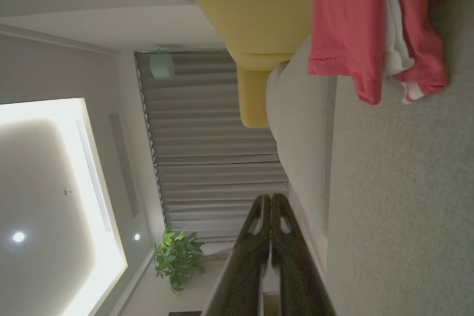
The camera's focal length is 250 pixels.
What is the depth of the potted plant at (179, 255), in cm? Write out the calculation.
Real size ≈ 67.0 cm
Edge pixels: (156, 276), (196, 240)
Size in pixels = √((196 − 156)² + (276 − 240)²) = 54 px
Distance from the camera = focal length × real size / size in pixels = 250 × 67.0 / 54 = 310.2 cm
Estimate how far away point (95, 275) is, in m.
2.871
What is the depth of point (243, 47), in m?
1.281
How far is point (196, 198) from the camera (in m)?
4.075
